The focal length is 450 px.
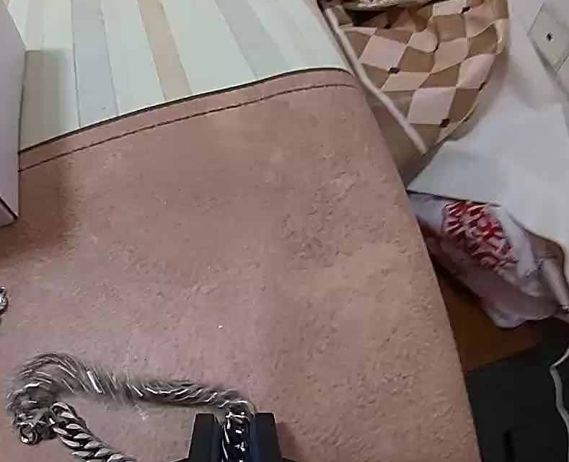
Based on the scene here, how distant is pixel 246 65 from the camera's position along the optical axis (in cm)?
18.9

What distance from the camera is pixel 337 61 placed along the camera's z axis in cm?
19.4

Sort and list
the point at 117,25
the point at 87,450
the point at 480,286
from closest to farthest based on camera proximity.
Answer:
1. the point at 87,450
2. the point at 117,25
3. the point at 480,286

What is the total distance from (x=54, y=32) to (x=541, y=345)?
67.8 centimetres

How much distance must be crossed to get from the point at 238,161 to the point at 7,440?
0.126 m

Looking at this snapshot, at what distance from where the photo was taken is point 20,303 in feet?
0.434

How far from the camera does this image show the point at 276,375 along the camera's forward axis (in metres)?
0.127

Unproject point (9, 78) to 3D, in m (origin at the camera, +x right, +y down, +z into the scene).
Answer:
(-0.117, -0.074, 0.163)

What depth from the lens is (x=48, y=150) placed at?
163mm

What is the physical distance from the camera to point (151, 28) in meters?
0.202

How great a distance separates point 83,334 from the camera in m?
0.129

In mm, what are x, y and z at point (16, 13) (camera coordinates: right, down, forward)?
(-157, -145, 217)

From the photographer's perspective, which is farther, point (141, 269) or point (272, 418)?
point (141, 269)

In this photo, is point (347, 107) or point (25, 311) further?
point (347, 107)

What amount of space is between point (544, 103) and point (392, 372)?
23.49 inches

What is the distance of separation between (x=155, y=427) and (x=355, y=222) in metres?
0.094

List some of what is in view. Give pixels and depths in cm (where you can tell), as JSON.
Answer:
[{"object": "checked cloth", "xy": [425, 27], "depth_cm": 57.9}, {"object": "thick silver chain bracelet", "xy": [100, 455]}]

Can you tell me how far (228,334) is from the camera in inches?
5.21
